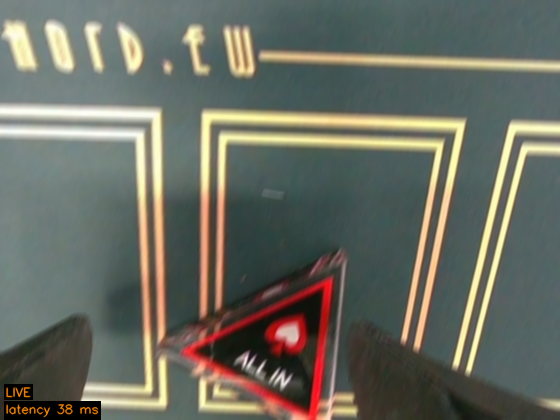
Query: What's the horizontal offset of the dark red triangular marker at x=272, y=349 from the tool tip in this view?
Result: Probably 1.8 cm right.
